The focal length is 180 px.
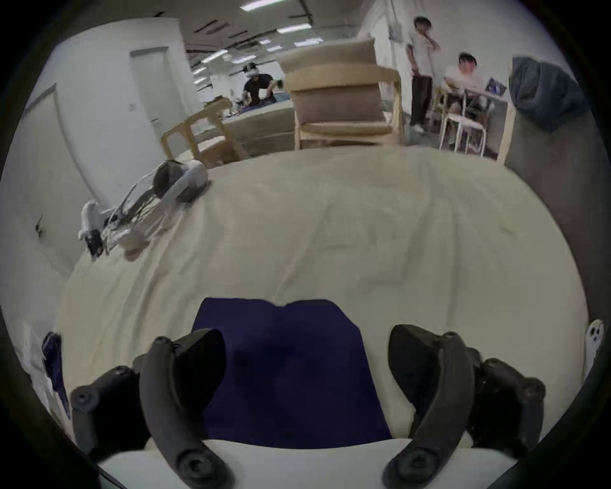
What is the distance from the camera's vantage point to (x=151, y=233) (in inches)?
11.67

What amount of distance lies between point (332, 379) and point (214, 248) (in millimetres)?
227

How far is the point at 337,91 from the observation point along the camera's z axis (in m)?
0.524

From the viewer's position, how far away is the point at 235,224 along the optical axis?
0.275 metres

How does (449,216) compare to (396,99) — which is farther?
(396,99)

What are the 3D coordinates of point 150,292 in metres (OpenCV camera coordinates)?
(-0.243, 0.075, 0.210)

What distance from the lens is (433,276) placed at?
15.5 cm

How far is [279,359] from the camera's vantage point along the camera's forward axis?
0.416ft

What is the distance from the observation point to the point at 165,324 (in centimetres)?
17.2

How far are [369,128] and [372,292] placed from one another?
777 mm

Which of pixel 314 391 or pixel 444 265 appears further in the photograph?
pixel 444 265

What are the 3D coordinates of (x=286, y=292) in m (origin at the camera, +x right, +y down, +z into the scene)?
(-0.019, 0.048, 0.179)

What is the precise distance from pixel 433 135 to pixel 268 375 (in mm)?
2707

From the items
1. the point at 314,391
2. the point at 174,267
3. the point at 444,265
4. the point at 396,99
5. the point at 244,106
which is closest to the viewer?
the point at 314,391

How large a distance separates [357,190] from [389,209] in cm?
6.5

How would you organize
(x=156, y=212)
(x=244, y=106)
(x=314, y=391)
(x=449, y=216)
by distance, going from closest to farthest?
(x=314, y=391) → (x=449, y=216) → (x=156, y=212) → (x=244, y=106)

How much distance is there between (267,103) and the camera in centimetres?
212.7

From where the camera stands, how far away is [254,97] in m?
2.061

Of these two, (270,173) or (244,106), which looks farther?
(244,106)

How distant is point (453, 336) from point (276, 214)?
258 mm

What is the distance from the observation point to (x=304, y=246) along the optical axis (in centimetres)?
21.6

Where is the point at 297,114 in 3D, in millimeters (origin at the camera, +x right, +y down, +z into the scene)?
(-43, -660, 758)

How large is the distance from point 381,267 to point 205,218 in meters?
0.311
